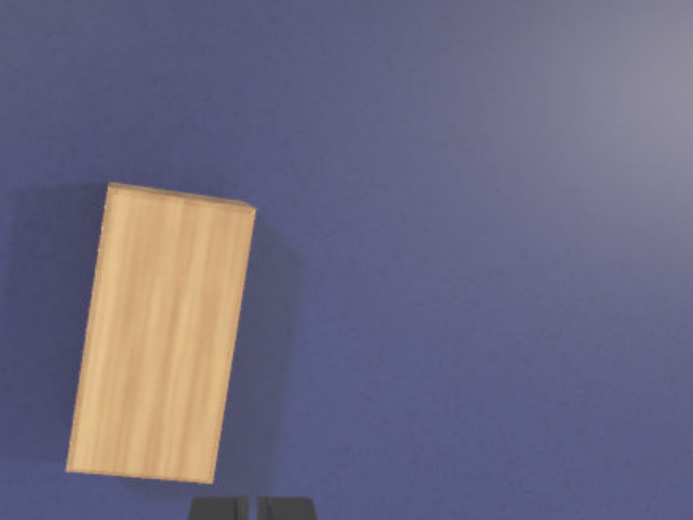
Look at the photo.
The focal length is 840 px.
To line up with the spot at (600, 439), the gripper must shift right.
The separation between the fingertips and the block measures 0.08 m.
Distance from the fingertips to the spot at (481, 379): 0.13 m.
